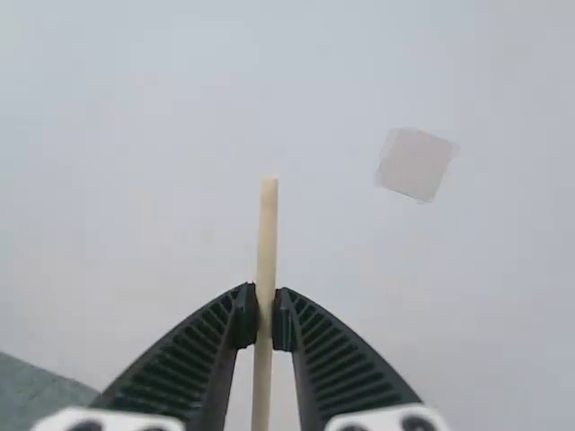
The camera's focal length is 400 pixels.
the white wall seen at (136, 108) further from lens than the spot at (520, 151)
yep

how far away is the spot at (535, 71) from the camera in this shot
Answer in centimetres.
About 34.2 cm.

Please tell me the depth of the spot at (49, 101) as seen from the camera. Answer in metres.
Maybe 0.429 m.

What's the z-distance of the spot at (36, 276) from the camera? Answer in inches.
Its depth is about 18.8 in.

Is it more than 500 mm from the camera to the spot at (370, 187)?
nope

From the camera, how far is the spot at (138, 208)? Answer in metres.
Estimated at 0.435 m.

